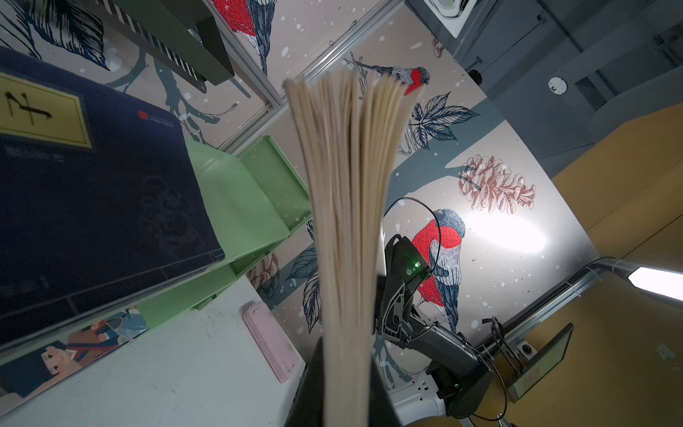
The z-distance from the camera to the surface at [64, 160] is 129 mm.
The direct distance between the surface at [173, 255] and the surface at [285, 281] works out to 706 mm.
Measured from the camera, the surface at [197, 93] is 610 mm away.
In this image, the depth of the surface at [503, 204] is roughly 745 mm.
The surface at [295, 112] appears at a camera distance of 76 mm.
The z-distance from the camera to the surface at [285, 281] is 838 mm.
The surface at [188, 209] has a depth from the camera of 200 mm.
